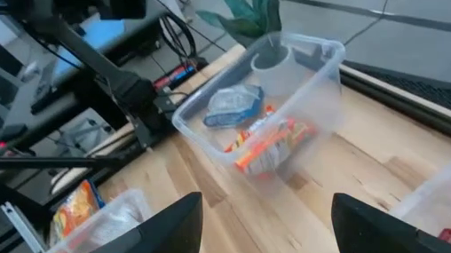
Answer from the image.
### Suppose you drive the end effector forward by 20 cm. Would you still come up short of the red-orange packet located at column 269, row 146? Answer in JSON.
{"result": true}

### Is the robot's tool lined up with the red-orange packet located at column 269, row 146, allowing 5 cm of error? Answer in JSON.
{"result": false}

